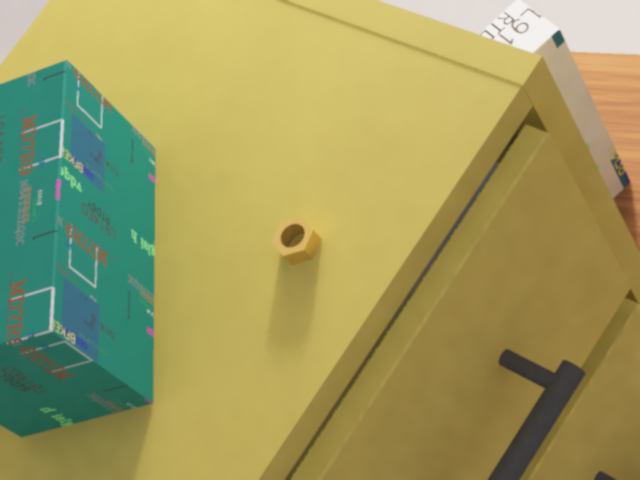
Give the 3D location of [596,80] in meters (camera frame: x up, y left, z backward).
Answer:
(0.112, -0.193, -0.927)

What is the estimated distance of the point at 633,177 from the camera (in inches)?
34.56

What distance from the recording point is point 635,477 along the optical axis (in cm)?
73.9

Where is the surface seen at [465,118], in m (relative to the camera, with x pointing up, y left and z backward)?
(0.049, -0.058, -0.529)

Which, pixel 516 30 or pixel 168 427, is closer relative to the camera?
pixel 168 427

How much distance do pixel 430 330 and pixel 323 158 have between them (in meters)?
0.087

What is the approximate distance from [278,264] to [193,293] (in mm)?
39

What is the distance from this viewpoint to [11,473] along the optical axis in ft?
1.777

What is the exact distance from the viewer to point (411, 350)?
1.685 ft

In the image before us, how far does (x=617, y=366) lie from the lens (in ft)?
2.181

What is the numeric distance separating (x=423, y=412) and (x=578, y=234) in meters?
0.110

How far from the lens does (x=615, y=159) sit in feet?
2.788

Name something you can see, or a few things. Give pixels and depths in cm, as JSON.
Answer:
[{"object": "box", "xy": [73, 254], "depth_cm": 50.0}]

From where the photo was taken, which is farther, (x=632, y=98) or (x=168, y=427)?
(x=632, y=98)

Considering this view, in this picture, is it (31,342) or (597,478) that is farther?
(597,478)

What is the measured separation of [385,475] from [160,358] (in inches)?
4.04

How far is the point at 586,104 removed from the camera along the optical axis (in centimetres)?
79.7

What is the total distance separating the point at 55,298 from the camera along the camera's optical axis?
480 millimetres
